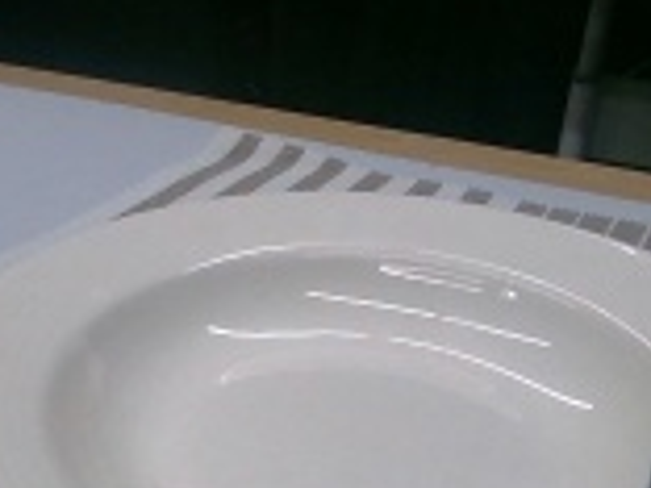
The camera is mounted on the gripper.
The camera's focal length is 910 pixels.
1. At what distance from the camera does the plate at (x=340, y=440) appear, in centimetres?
About 24cm.
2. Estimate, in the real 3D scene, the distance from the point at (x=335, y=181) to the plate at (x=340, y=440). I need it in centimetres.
It's about 21cm.
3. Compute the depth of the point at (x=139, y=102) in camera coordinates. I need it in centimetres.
Roughly 59cm.
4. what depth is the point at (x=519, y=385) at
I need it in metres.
About 0.25m.
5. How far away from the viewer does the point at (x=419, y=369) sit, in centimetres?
That's 27cm.
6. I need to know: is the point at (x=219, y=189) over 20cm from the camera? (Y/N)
Y
